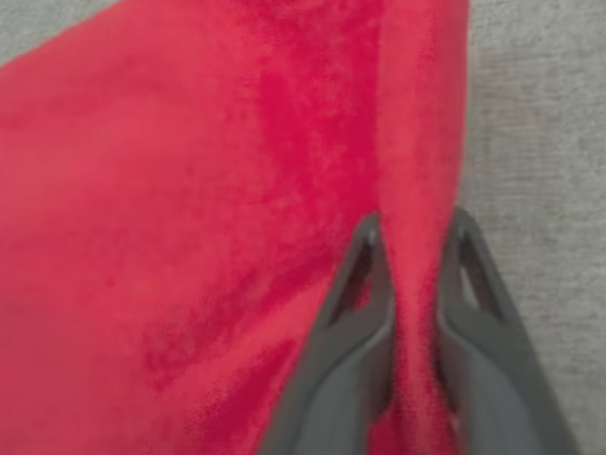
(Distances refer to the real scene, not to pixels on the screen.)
distance the spot at x=591, y=432 to the spot at x=557, y=75:
79 millimetres
estimated 3D distance, the spot at x=14, y=25 to the spot at x=511, y=242:
193 millimetres
the spot at x=591, y=436 distance from lens:
112 millimetres
estimated depth of the spot at x=557, y=75:
142 millimetres
